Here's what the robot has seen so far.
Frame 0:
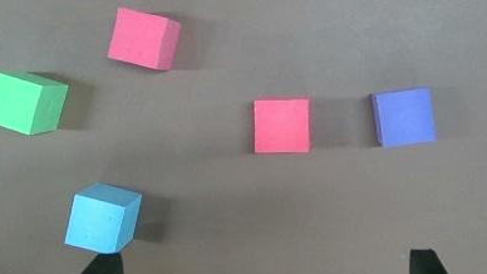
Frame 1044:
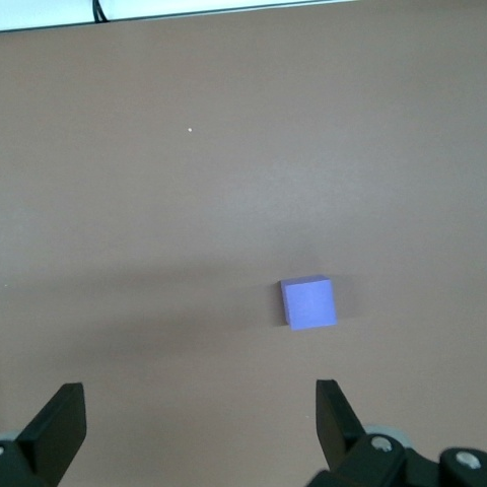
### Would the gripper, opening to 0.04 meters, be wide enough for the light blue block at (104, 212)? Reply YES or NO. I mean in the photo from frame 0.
NO

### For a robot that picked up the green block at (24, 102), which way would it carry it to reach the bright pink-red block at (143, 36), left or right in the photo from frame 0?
right

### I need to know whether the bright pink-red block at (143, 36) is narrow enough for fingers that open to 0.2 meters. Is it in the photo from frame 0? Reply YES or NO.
YES

